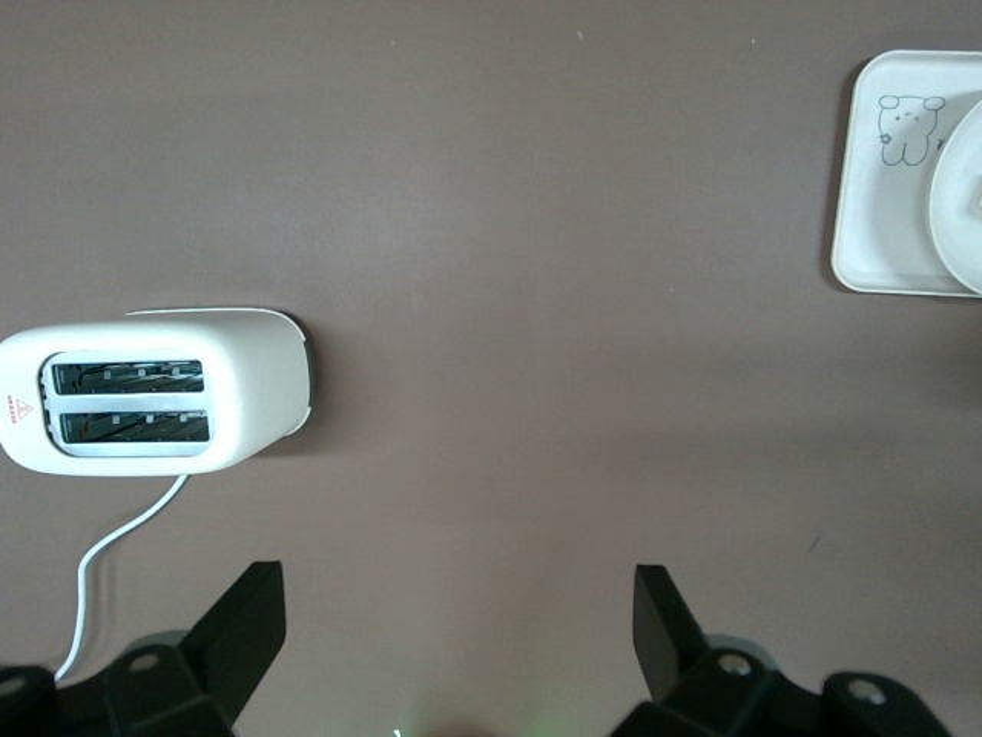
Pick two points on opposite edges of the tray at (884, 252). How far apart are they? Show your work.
Real size ≈ 22.6 cm
Edges: (906, 51), (906, 294)
Apparent size = 294 - 51 = 243 px
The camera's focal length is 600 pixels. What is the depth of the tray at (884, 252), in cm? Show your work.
Distance from the camera = focal length · real size / apparent size = 600 · 22.6 / 243 = 55.8 cm
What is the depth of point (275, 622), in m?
0.147
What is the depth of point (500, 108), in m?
0.583
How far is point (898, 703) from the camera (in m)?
0.092
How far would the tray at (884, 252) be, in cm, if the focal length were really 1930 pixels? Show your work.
Distance from the camera = focal length · real size / apparent size = 1930 · 22.6 / 243 = 179.5 cm
